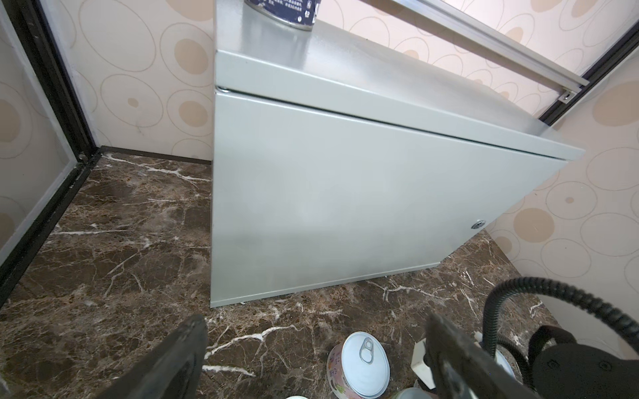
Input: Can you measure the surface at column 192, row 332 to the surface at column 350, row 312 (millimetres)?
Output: 393
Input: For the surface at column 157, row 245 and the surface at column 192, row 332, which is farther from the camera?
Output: surface at column 157, row 245
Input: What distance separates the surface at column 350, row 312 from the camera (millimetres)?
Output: 425
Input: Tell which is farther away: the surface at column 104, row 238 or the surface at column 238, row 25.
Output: surface at column 104, row 238
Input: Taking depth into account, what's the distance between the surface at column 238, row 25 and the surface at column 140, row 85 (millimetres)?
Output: 419
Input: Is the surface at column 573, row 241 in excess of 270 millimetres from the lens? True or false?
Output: true
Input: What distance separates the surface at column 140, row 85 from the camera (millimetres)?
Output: 442
